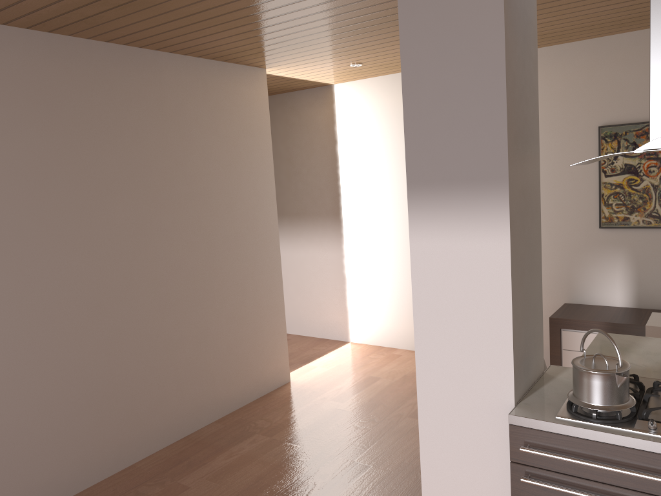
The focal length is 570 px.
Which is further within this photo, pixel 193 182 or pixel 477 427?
pixel 193 182

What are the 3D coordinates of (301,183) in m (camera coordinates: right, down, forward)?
(-0.32, -0.71, 6.23)

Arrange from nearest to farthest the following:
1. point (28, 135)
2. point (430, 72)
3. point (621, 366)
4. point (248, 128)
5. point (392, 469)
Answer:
point (621, 366)
point (430, 72)
point (28, 135)
point (392, 469)
point (248, 128)

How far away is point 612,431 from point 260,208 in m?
3.36

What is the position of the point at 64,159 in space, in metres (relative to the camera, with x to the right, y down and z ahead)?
(-1.55, -0.52, 3.34)

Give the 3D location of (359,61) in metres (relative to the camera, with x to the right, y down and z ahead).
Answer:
(0.24, -1.53, 4.69)

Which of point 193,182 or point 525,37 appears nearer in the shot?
point 525,37

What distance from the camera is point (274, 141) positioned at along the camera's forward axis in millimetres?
6369

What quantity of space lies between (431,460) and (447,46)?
162cm

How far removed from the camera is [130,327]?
373cm

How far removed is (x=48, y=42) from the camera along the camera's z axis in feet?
10.7

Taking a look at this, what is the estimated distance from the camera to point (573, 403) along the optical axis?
78.9 inches

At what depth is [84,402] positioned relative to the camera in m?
3.47

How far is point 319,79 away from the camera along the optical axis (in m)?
5.44

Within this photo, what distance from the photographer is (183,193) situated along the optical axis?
407 cm

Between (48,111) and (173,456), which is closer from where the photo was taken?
(48,111)

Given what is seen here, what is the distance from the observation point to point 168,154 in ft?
13.0

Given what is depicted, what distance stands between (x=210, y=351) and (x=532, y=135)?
2.93 m

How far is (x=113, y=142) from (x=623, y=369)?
308cm

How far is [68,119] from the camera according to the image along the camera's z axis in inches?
132

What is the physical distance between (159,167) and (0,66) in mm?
1112

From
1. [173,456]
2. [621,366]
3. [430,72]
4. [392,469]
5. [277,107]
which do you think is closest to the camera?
[621,366]

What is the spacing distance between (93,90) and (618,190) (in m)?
3.84
